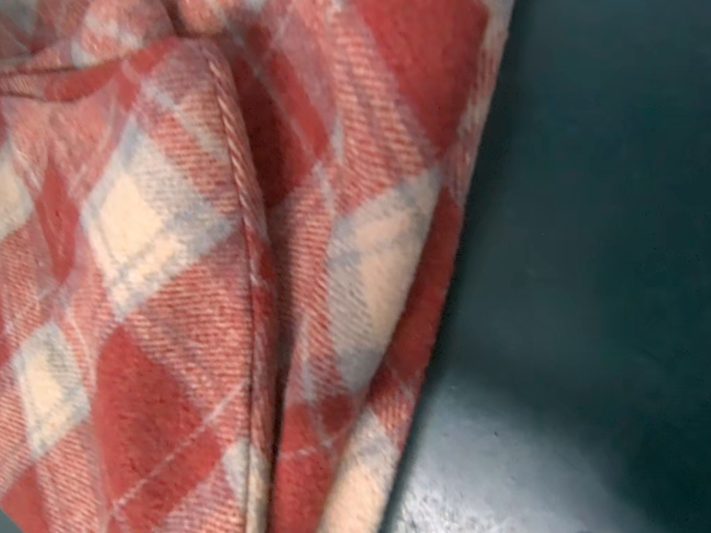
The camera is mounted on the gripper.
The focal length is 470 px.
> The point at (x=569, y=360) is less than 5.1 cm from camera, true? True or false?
False
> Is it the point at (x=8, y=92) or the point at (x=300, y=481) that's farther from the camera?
The point at (x=8, y=92)
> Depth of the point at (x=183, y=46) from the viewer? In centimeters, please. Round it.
13 cm
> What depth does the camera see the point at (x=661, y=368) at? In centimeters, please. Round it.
11 cm
